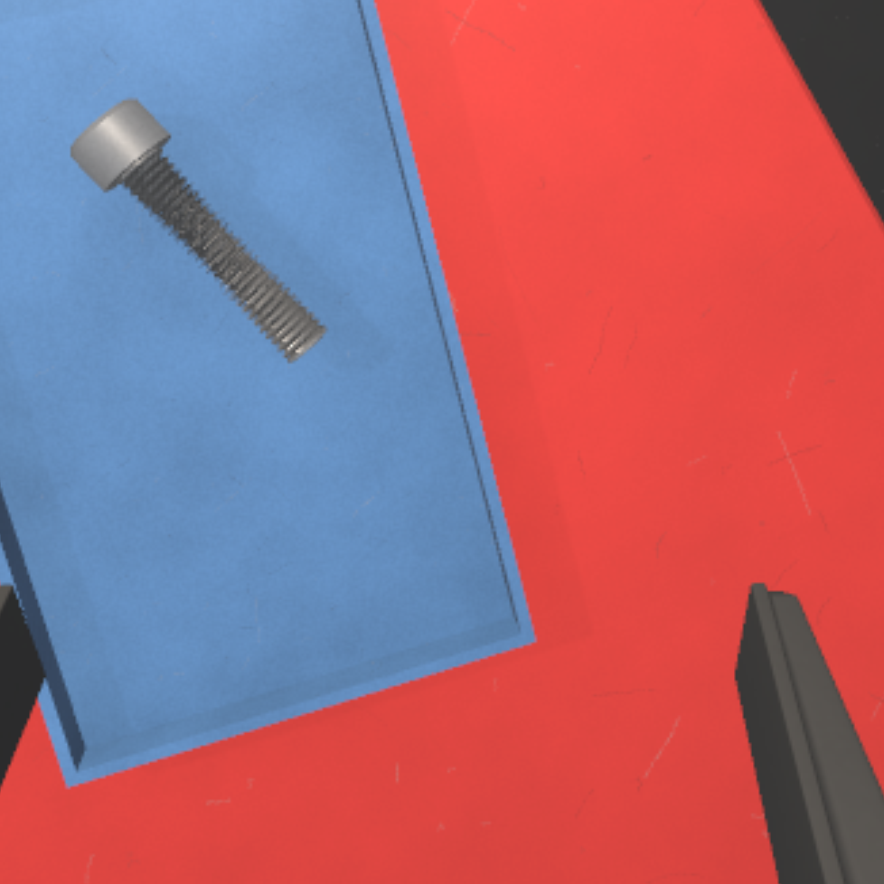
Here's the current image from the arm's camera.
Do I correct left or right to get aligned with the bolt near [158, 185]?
Compared with the jaws, the bolt near [158, 185] is off to the left.
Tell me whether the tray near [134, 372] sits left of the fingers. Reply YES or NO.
YES
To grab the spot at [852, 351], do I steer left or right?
The spot at [852, 351] lies to the gripper's right.
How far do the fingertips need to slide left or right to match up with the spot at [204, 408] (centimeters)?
The side offset from the fingertips to the spot at [204, 408] works out to 4.7cm left.
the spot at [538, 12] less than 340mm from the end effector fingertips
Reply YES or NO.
YES
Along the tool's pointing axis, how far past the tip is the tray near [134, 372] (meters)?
To be level with the tray near [134, 372], the gripper must still advance 0.102m.
